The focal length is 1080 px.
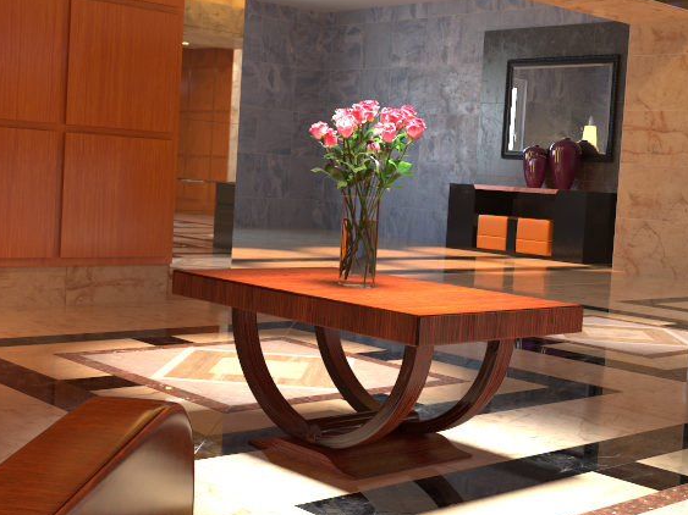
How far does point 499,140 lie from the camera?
48.1 ft

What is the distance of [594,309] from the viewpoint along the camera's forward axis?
804 centimetres

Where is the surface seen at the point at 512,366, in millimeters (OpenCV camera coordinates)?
(826, 535, 5300)

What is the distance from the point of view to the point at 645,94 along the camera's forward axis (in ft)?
38.6

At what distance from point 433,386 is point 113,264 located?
112 inches

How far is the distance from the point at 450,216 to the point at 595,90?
2.46 m

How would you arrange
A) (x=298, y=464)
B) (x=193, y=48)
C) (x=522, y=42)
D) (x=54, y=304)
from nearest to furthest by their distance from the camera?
1. (x=298, y=464)
2. (x=54, y=304)
3. (x=193, y=48)
4. (x=522, y=42)

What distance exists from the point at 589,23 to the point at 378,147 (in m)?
10.7

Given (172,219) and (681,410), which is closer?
(681,410)

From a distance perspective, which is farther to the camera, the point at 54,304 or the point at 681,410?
the point at 54,304

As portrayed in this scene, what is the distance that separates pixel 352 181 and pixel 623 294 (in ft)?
21.1

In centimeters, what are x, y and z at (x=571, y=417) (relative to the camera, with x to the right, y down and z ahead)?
(88, 62, 420)

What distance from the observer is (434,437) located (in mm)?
3576

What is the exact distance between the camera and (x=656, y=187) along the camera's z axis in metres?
11.7

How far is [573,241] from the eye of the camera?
42.0 feet

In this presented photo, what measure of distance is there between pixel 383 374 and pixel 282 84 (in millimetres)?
12537

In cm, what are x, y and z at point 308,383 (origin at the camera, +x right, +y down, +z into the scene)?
(-15, 53, 458)

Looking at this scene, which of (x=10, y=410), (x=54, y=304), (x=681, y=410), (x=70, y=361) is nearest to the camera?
(x=10, y=410)

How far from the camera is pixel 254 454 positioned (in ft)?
11.1

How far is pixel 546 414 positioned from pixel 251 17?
13.1 meters

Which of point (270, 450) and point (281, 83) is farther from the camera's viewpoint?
point (281, 83)

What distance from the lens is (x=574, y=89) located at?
1369 centimetres

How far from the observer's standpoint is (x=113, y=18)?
660 cm
